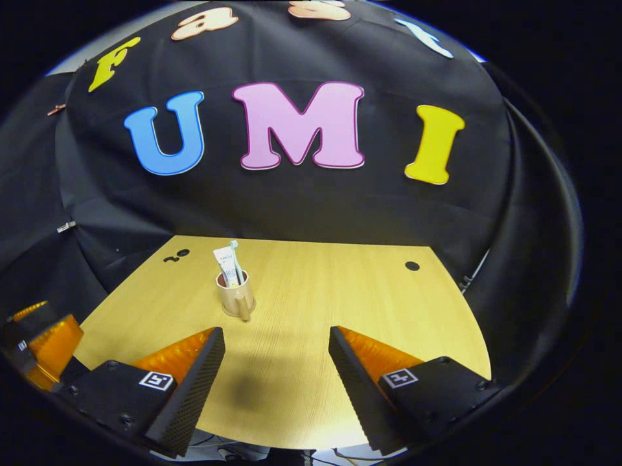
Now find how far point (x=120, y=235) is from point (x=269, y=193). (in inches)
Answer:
29.2 in
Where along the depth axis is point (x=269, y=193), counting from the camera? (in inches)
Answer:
25.5 in
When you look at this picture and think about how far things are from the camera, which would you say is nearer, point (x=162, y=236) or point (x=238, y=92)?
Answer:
Point (x=238, y=92)
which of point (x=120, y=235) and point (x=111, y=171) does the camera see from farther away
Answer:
Point (x=120, y=235)
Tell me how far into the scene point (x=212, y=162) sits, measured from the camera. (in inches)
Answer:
22.3 in
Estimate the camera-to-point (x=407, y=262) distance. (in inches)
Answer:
27.0 in
